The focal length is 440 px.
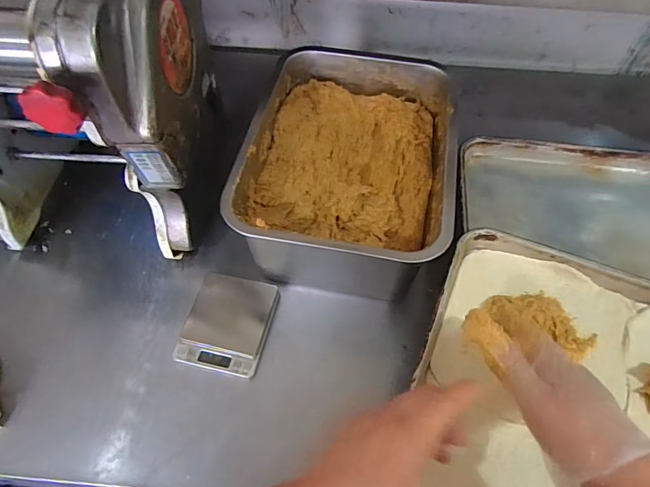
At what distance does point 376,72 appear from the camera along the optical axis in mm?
671

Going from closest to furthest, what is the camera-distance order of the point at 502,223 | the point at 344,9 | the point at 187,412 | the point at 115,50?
the point at 115,50, the point at 187,412, the point at 502,223, the point at 344,9

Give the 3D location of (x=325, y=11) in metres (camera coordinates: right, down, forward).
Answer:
(0.002, -0.447, 0.848)

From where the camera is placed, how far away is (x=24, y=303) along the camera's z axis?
24.10 inches

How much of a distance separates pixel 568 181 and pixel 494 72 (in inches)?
12.98

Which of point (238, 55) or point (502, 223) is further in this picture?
point (238, 55)

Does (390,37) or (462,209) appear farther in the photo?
(390,37)

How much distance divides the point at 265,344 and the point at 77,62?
0.365m

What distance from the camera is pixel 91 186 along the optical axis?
0.704 m

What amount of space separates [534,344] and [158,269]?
494 millimetres

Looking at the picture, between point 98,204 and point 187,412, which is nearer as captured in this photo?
point 187,412

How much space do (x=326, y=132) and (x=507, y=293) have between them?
1.125ft

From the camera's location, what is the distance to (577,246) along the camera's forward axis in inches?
22.17

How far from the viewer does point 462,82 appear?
0.839 metres

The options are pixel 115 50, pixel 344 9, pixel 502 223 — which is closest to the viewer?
pixel 115 50

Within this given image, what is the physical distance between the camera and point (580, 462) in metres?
0.248

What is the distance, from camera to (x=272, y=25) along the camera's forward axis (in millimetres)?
901

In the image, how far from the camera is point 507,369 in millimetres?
298

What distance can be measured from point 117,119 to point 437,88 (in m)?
0.461

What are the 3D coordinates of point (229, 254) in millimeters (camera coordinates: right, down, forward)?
(-142, 17, 654)

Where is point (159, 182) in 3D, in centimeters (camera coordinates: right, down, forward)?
(-18.0, -6.6, 47.9)

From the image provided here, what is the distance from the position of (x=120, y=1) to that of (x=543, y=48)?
0.819 meters

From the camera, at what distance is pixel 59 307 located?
60.7 centimetres
